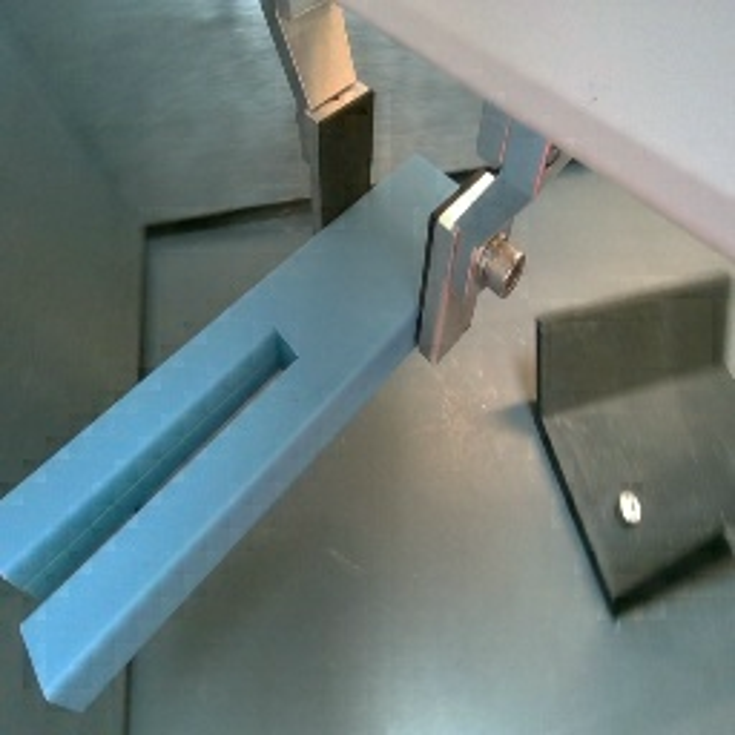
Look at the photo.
**Question:** What's the depth to the spot at pixel (150, 259)?
**Answer:** About 27.9 centimeters from the camera.

**Question:** From the camera's point of view, is the spot at pixel (584, 325) or the spot at pixel (233, 518) farther away?
**Answer:** The spot at pixel (584, 325) is the farther one.

**Question:** Depth estimate for the spot at pixel (595, 211), please.
**Answer:** The camera is 32.0 centimeters from the spot at pixel (595, 211).

**Question:** Guess how far the spot at pixel (664, 584) is from the lens.
**Answer:** Approximately 20.4 centimeters.

**Question:** Give me the range from the camera to the spot at pixel (532, 452).
**Answer:** Approximately 23.6 centimeters.

**Question:** What is the distance between the spot at pixel (233, 518) and the spot at pixel (595, 211), measured point to point?
**Answer:** Looks like 30.9 centimeters.

